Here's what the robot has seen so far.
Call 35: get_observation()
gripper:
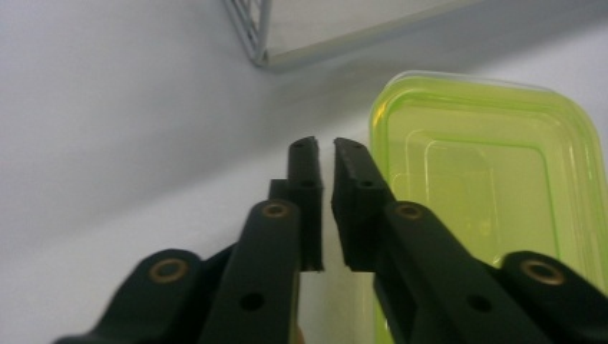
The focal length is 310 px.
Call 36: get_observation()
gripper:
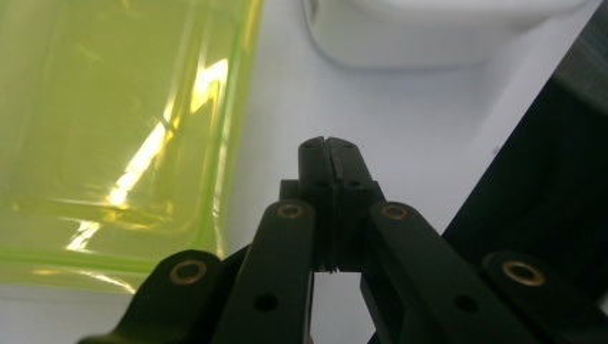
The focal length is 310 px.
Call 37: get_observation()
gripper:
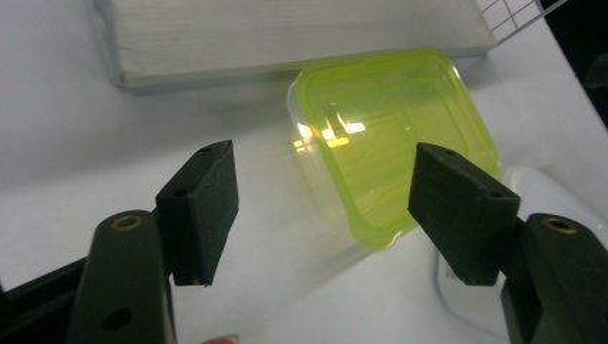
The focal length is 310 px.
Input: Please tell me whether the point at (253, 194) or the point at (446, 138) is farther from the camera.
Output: The point at (446, 138)
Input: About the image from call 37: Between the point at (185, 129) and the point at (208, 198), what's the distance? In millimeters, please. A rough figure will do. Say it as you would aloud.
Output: One hundred twenty millimetres
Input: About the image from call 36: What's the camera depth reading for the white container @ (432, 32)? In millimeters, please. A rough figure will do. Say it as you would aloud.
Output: One hundred ninety-four millimetres
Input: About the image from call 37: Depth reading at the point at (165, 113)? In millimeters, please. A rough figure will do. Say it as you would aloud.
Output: One hundred eighty-six millimetres
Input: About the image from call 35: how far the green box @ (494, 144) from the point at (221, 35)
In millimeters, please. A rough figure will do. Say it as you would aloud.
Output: One hundred sixty-eight millimetres
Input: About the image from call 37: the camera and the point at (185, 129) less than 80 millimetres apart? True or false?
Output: False
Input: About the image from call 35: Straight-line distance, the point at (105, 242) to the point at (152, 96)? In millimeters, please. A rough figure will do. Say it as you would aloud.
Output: Seventy-two millimetres
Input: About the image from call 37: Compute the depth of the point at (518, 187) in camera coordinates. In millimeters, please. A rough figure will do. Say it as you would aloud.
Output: Two hundred seven millimetres
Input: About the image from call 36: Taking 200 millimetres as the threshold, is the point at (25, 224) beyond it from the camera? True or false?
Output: False
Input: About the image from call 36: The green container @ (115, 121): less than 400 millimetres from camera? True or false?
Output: True
